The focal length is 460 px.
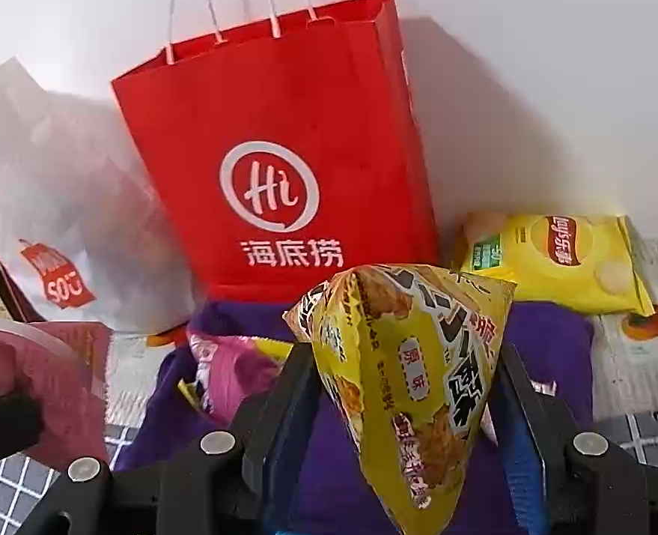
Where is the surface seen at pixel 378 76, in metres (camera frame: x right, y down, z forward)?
(0.028, -0.117, 0.266)

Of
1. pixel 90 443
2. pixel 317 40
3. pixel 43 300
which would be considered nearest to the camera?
pixel 90 443

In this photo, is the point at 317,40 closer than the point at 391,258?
Yes

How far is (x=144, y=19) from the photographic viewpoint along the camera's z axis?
0.382m

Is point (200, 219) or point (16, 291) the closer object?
point (200, 219)

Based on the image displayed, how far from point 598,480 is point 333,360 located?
5.6cm

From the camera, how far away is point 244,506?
7.2 centimetres

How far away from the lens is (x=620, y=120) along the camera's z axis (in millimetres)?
347

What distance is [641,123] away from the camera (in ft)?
1.118

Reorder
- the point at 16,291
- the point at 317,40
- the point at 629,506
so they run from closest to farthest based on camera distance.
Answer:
the point at 629,506, the point at 317,40, the point at 16,291

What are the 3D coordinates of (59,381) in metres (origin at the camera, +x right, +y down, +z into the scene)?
(-0.098, 0.041, 0.143)

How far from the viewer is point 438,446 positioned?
0.085 metres

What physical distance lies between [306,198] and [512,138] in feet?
0.655

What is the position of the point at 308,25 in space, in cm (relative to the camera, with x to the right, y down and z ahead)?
(-2.2, -19.6, 34.1)

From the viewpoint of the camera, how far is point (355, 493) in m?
0.298

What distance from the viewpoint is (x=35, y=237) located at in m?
0.392

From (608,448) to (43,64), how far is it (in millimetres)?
606

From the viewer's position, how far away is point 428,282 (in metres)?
0.093

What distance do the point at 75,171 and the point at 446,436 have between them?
0.418 m

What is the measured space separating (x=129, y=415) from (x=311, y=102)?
337 mm

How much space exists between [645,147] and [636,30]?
0.119 metres

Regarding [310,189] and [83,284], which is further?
[83,284]

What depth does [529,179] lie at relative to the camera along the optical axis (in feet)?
1.347
